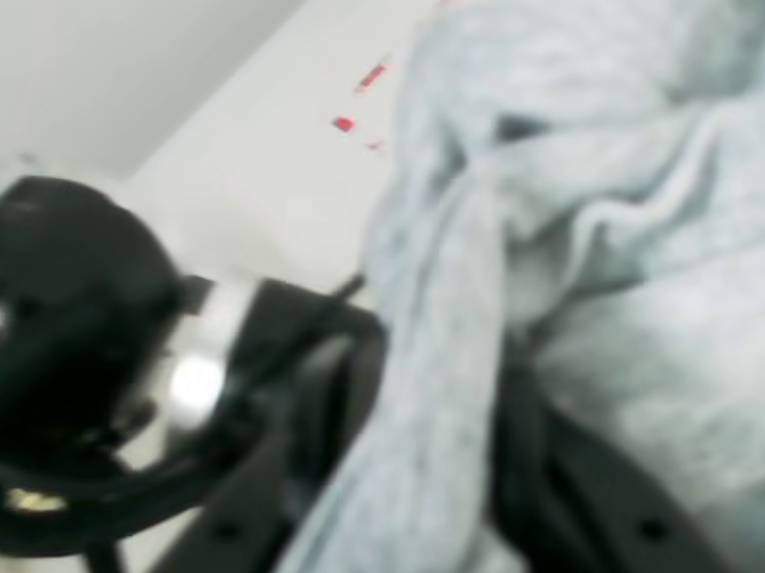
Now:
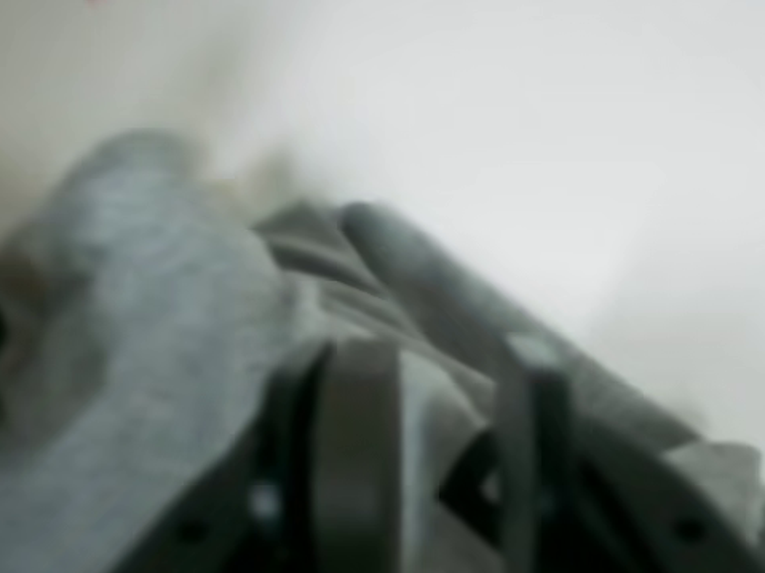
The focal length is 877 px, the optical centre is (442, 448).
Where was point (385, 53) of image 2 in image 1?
hidden
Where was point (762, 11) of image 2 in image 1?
out of view
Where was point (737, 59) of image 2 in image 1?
out of view
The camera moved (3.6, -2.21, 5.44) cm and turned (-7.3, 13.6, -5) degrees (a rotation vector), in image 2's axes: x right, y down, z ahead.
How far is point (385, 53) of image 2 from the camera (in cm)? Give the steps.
Same point in image 1: hidden, so can't triangulate
Depth ≈ 30.8 cm
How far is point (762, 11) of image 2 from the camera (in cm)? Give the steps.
Same point in image 1: out of view, so can't triangulate
Depth ≈ 27.3 cm
